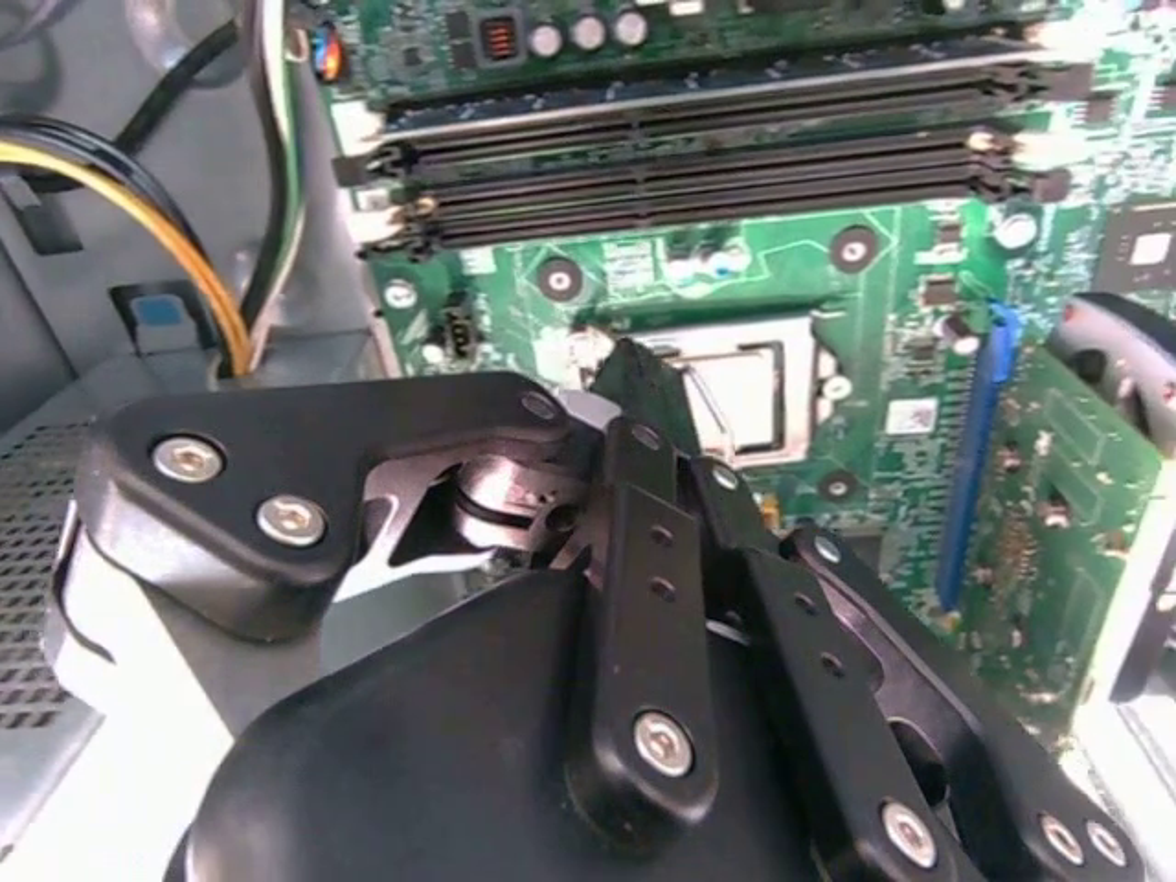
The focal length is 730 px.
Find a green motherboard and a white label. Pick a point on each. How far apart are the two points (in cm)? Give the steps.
Green motherboard: pixel (884, 285), depth ≈ 18.9 cm
White label: pixel (908, 414), depth ≈ 20.9 cm
Difference across the image ≈ 3.6 cm
Depth difference = 20.9 - 18.9 = 2.0 cm
Straight-line distance = √(difference across the image² + depth difference²) = √(3.6² + 2.0²) = 4.1 cm
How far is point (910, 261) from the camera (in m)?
0.18
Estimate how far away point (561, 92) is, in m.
0.15
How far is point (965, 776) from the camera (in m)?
0.09
